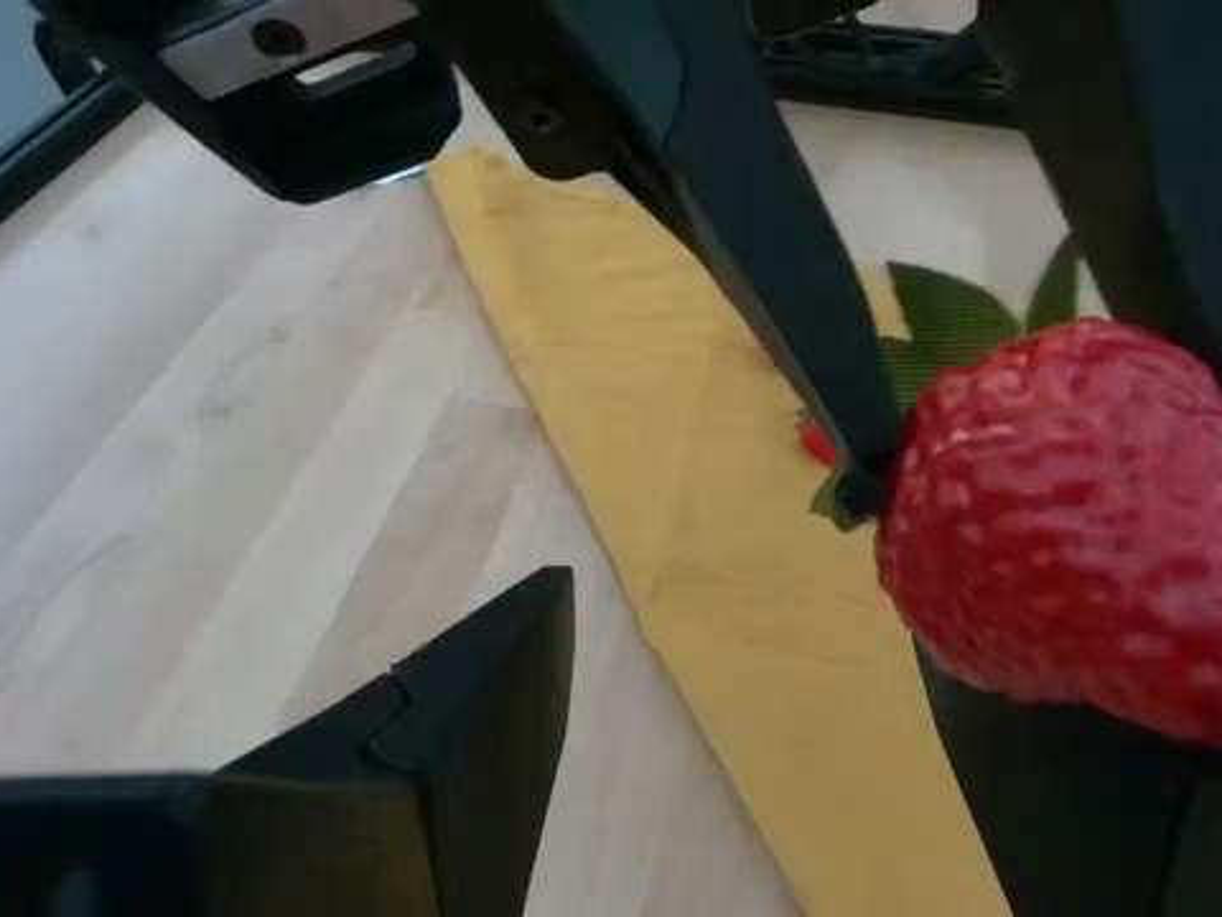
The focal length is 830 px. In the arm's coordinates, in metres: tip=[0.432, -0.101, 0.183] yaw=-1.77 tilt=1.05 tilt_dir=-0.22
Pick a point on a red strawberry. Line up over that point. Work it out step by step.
Red strawberry: at (1093, 538)
Spot straight below the gripper: (754, 608)
Offset right in the picture ≈ 0.017 m
Offset up in the picture ≈ -0.023 m (as if seen from straight overhead; perspective puts the point's pixel above the landing spot)
Picture right, in the arm's axes = (cos(yaw), sin(yaw)) = (cos(-1.77), sin(-1.77)) = (-0.198, -0.980)
Picture up, in the arm's axes = (-sin(yaw), cos(yaw)) = (0.980, -0.198)
Move = offset right × picture right + offset up × picture up = 0.017 × (-0.198, -0.980) + (-0.023) × (0.980, -0.198) = (-0.026, -0.012) m
New position = tip + move = (0.432, -0.101) + (-0.026, -0.012) = (0.406, -0.113) m
Distance to move = √((-0.026)² + (-0.012)²) = 0.029 m
Lined up before the move (within 0.02 m)? 0.029 ≥ 0.02, so no
